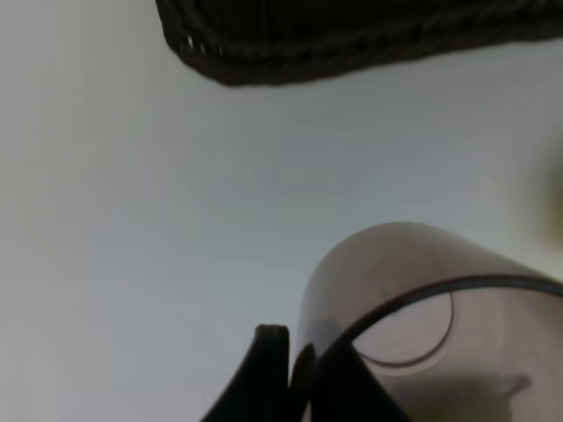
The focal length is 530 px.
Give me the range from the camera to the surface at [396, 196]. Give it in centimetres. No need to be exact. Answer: Looks like 32 cm.
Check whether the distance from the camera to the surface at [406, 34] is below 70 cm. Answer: Yep
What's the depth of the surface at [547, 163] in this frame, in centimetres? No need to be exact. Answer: Close to 32 cm.
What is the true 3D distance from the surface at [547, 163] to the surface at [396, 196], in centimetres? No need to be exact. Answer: 9 cm or so.
